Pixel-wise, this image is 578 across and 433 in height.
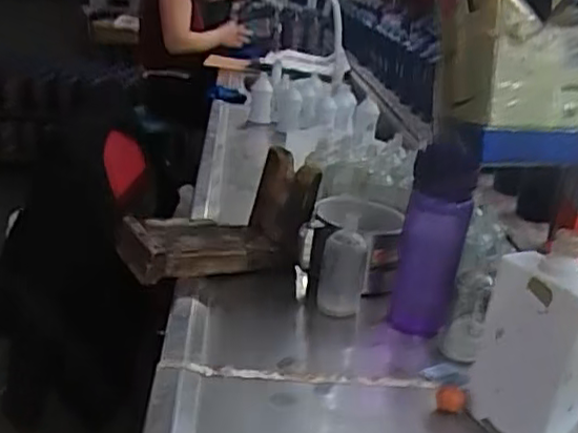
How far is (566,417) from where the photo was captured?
1.922 ft

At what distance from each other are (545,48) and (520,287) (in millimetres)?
202

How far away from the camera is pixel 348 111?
1745mm

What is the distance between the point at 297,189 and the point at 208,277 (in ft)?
0.578

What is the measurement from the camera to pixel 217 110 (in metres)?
2.023

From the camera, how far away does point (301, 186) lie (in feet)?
3.090

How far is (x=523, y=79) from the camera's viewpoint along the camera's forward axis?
55.2cm

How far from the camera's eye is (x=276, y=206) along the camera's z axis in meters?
1.016

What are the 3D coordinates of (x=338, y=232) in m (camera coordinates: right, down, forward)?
(0.061, 0.021, 0.817)

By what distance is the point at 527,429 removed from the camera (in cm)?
60.0

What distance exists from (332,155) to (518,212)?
37.2cm

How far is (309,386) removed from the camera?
27.23 inches

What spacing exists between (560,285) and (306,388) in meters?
0.271

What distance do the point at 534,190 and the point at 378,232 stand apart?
1.541 feet

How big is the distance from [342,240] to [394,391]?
0.649 ft

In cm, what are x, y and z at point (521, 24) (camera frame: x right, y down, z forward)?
(17.8, -14.3, 53.4)

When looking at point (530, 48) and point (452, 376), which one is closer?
point (530, 48)

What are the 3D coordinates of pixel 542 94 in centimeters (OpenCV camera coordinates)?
(19.9, -9.4, 54.1)

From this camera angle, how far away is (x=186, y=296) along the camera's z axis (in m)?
0.872
